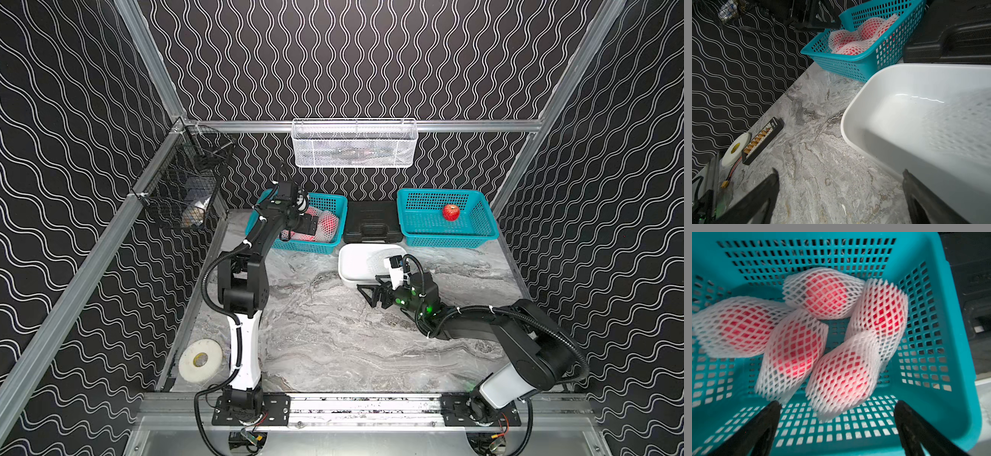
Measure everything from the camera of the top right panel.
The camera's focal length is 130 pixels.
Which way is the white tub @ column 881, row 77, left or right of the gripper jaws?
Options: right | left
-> right
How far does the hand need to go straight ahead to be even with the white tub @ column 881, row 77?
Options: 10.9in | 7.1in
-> 7.1in
